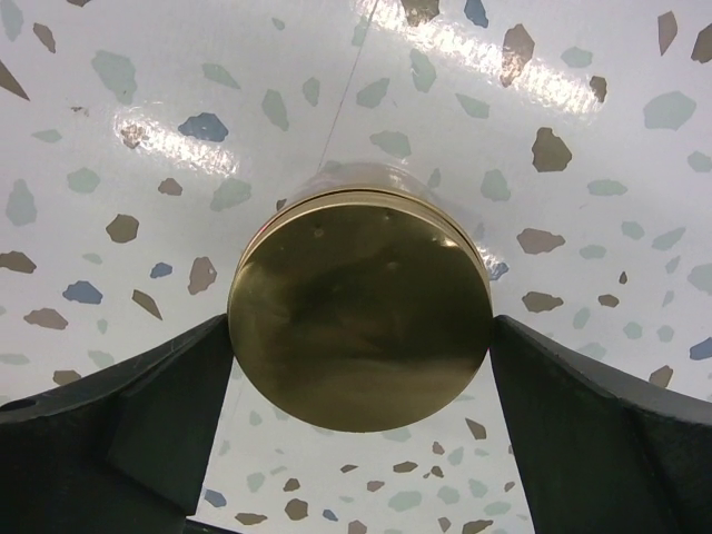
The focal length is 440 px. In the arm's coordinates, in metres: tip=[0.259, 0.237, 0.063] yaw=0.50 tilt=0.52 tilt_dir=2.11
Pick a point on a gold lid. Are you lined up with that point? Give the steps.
Gold lid: at (359, 308)
Spot straight below the gripper: (360, 326)
Offset right in the picture ~ 0.000 m
Offset up in the picture ~ 0.013 m
Picture right, in the arm's axes = (cos(yaw), sin(yaw)) = (cos(0.50), sin(0.50)) = (0.878, 0.479)
Picture up, in the arm's axes = (-sin(yaw), cos(yaw)) = (-0.479, 0.878)
Move = offset right * picture right + offset up * picture up = 0.000 * (0.878, 0.479) + 0.013 * (-0.479, 0.878) = (-0.006, 0.011) m
New position = tip + move = (0.259, 0.237) + (-0.006, 0.011) = (0.253, 0.248) m
Length of the move = sqrt((-0.006)**2 + 0.011**2) = 0.013 m
Lined up (within 0.02 m)? 0.013 < 0.02, so yes
